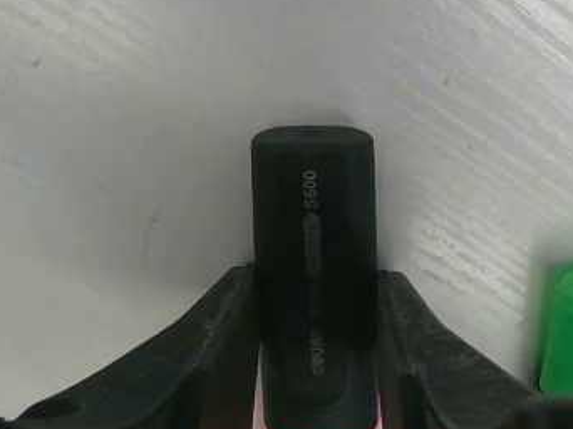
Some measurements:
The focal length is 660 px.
**Question:** Which object, the spot at (39, 357) or the spot at (96, 96), has more distance to the camera?
1: the spot at (39, 357) 2: the spot at (96, 96)
**Answer:** 1

**Question:** What's the z-distance of the spot at (215, 240) from the camera?
1: 5.7 inches 2: 3.0 inches 3: 1.6 inches 4: 10.8 inches
**Answer:** 1

**Question:** How far away does the spot at (371, 354) sit from the point where this was shot?
1: 11.2 inches 2: 5.6 inches
**Answer:** 2

**Question:** The spot at (501, 96) is how far from the camera?
1: 2.8 inches 2: 5.1 inches
**Answer:** 2

**Question:** From the camera, how far is the spot at (557, 34)?
1: 2.4 inches 2: 9.7 inches 3: 4.8 inches
**Answer:** 3

**Question:** Straight-line distance, the spot at (163, 143) to the spot at (39, 357)?
1: 0.9 inches 2: 1.5 inches 3: 2.5 inches 4: 4.1 inches
**Answer:** 3

**Question:** How far does the spot at (501, 96) sit from the spot at (557, 34)?
1: 1.3 inches 2: 0.6 inches 3: 2.8 inches
**Answer:** 2

**Question:** What is the Euclidean distance between the spot at (96, 96) and the spot at (215, 240)?
1: 0.5 inches 2: 0.8 inches 3: 1.5 inches
**Answer:** 3

